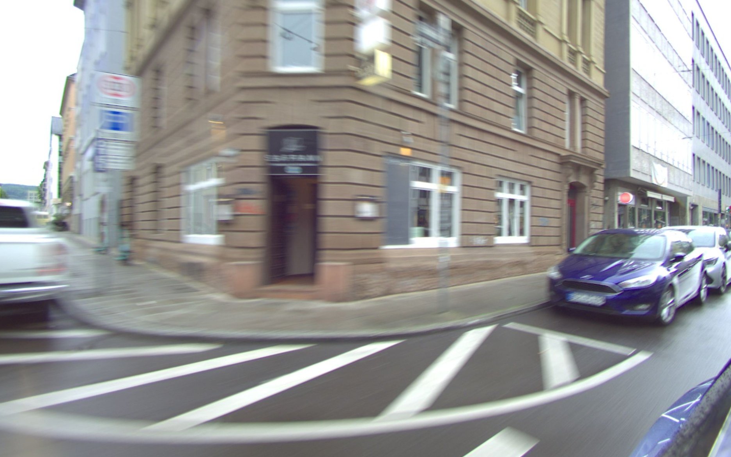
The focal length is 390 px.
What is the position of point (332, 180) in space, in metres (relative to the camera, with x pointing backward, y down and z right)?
(-7.04, -0.83, -0.61)

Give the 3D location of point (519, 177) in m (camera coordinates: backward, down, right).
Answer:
(-11.04, -1.41, 4.38)

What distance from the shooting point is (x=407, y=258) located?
786cm

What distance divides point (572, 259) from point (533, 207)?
4.96 metres

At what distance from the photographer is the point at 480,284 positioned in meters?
8.94

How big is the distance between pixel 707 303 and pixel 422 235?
5628 mm

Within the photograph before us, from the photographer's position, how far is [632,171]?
16852mm

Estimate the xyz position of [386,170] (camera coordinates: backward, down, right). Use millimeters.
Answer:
(-7680, -1108, 427)

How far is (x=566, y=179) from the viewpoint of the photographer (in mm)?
12807

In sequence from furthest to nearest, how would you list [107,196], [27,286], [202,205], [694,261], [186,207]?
[107,196] > [186,207] > [202,205] > [694,261] > [27,286]

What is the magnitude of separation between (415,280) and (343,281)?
6.27 ft

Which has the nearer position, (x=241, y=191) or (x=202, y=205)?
(x=241, y=191)

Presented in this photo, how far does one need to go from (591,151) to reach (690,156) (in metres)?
16.3

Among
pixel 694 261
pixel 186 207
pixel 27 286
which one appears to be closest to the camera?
pixel 27 286

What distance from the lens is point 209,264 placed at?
7897 millimetres

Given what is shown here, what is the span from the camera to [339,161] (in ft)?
23.0

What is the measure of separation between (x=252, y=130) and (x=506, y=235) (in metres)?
7.29

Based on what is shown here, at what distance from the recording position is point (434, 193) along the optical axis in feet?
28.4

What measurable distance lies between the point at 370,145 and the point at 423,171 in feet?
7.87

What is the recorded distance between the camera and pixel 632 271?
6.04 metres

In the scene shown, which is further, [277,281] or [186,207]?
[186,207]

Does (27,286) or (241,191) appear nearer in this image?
(27,286)

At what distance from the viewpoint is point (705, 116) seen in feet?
96.9
